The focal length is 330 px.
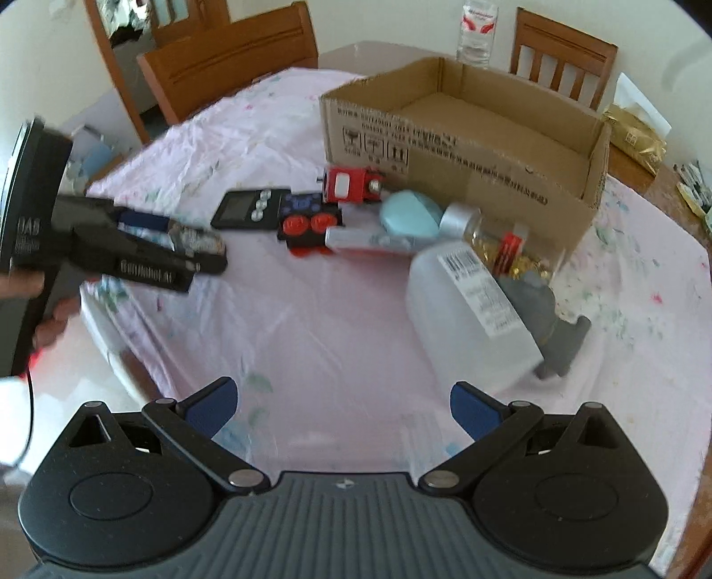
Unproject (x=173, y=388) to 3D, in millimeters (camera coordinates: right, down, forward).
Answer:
(-116, 57, 199)

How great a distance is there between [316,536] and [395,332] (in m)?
0.182

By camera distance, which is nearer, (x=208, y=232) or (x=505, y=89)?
(x=208, y=232)

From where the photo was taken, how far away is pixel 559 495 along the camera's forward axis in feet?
0.145

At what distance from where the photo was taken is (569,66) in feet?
2.421

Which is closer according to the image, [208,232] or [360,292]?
[360,292]

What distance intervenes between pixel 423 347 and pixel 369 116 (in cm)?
18.9

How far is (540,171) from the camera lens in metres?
0.296

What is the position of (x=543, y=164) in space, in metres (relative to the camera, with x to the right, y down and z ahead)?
(0.226, -0.160, 0.303)

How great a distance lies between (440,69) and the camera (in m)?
0.365

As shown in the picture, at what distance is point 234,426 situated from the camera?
0.191 m

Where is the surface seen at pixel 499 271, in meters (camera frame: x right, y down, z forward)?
(0.105, -0.023, 0.209)

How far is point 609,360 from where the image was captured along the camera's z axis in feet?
0.631

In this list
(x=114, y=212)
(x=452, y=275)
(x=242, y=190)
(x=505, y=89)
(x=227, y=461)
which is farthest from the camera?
(x=505, y=89)

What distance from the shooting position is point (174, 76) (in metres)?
0.432

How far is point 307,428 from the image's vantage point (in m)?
0.189

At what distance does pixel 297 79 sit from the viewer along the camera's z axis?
0.472 metres

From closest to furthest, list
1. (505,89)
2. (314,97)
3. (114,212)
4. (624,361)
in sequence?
(624,361) < (114,212) < (505,89) < (314,97)

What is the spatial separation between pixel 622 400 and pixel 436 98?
42.6 centimetres

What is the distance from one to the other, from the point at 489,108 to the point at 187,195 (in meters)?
0.405

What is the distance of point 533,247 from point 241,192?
26.7 centimetres

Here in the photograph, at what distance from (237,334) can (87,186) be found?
1528mm

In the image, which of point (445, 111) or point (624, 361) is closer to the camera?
point (624, 361)
